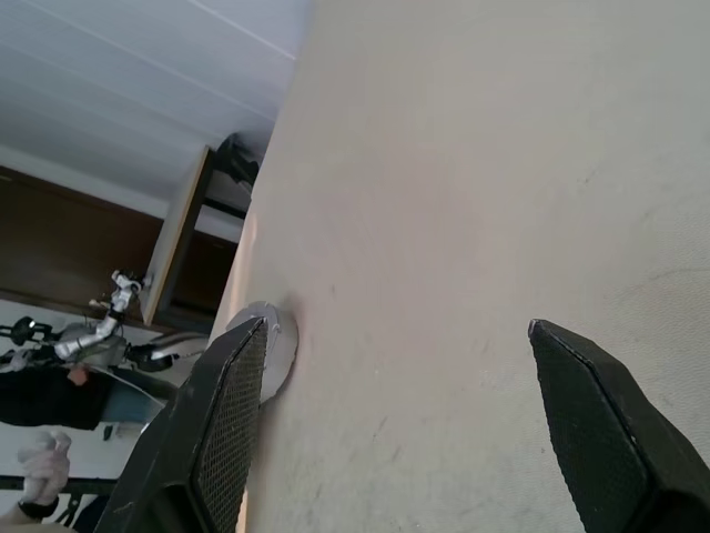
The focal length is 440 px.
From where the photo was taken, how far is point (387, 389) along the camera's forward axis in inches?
9.77

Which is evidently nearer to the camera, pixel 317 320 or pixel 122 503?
pixel 122 503

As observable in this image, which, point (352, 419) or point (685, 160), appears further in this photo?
point (352, 419)

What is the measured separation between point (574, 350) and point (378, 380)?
182 mm

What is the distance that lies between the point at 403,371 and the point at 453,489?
0.067 meters

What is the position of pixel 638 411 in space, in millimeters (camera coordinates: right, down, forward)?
(47, 24, 71)

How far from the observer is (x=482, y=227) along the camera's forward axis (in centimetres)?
22.4

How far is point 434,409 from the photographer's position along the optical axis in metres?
0.212

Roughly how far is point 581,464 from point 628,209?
118 mm

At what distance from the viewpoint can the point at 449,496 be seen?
0.620 ft

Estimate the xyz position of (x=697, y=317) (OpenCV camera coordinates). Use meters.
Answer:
(0.108, 0.016, 0.134)

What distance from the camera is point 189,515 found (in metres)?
0.063

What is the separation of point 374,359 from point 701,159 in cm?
18.6

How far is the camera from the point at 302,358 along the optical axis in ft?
1.198

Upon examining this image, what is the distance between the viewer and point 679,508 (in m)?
0.061

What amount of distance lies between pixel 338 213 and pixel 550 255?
23.7cm

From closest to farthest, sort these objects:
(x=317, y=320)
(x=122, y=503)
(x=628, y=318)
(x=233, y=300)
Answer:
(x=122, y=503) < (x=628, y=318) < (x=317, y=320) < (x=233, y=300)

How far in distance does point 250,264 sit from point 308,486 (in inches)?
14.84

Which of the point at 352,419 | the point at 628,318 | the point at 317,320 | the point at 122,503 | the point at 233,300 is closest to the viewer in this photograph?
the point at 122,503

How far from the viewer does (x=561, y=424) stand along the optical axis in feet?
0.290

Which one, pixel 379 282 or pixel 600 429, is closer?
pixel 600 429

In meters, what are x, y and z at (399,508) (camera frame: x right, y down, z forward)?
(0.025, 0.118, 0.211)

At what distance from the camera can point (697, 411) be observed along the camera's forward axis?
12.6 cm
